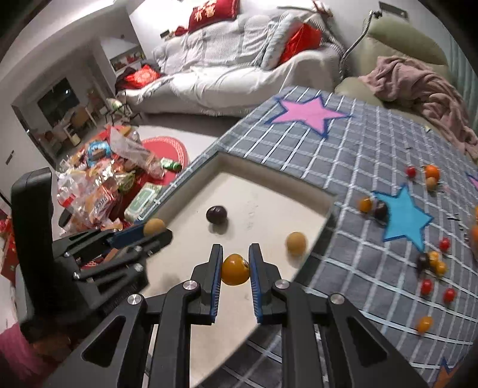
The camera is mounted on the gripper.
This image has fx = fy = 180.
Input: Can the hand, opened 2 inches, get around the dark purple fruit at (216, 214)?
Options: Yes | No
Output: Yes
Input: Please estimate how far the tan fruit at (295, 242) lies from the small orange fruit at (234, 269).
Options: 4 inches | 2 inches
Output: 4 inches
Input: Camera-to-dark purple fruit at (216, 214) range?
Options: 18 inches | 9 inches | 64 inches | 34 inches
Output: 9 inches
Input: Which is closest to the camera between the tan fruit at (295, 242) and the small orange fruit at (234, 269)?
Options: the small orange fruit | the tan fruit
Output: the small orange fruit
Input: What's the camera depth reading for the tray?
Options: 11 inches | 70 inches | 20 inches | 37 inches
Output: 11 inches
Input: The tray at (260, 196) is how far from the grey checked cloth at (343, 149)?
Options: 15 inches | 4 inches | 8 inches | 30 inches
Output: 8 inches
